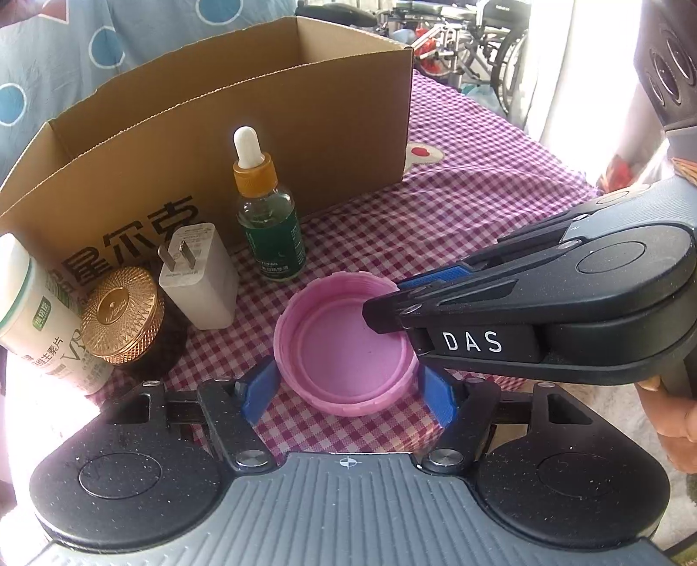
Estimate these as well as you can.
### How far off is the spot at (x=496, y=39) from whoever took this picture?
87.6 cm

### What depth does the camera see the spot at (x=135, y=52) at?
88.5 cm

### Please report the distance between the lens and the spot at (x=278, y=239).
16.8 cm

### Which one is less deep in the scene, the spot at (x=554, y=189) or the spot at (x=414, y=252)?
the spot at (x=414, y=252)

